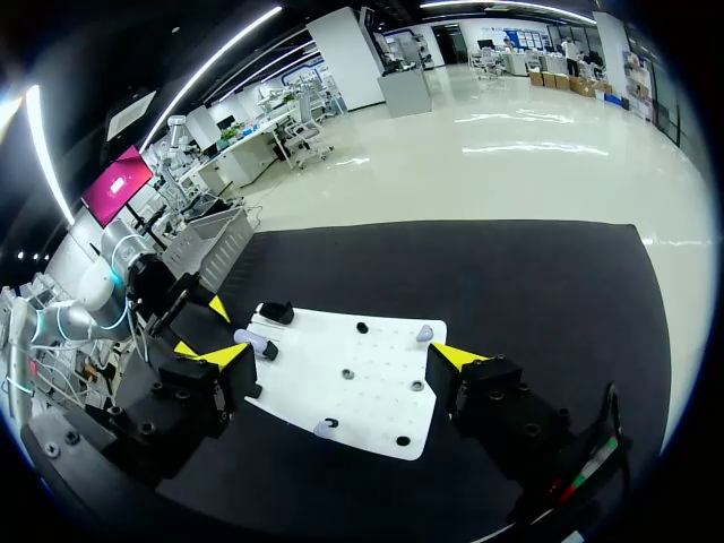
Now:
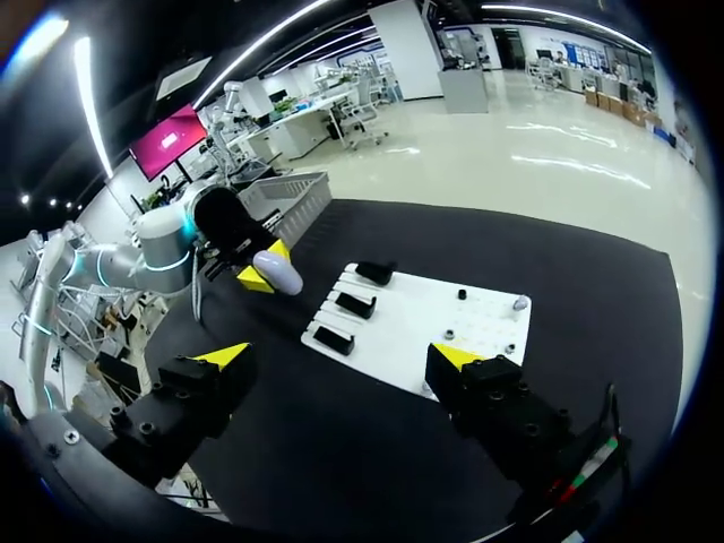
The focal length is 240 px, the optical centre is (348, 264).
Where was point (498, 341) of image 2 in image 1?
[404, 377]
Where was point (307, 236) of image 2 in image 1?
[231, 278]
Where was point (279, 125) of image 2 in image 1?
[226, 153]
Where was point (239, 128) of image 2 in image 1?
[189, 161]
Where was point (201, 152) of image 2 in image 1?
[156, 189]
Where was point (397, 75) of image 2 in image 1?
[339, 86]
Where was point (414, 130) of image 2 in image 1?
[359, 140]
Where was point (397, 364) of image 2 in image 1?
[301, 407]
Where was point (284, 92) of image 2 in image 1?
[232, 117]
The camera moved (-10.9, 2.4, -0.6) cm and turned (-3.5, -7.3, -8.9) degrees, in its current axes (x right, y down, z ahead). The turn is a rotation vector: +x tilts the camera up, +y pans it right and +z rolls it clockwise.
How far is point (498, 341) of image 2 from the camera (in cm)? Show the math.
Same point in image 1: (404, 377)
Lens distortion: too large to triangulate
Depth by eye ≈ 23.4 cm
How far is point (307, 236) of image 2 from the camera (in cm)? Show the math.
Same point in image 1: (231, 278)
Lens distortion: too large to triangulate
Depth by eye ≈ 53.0 cm
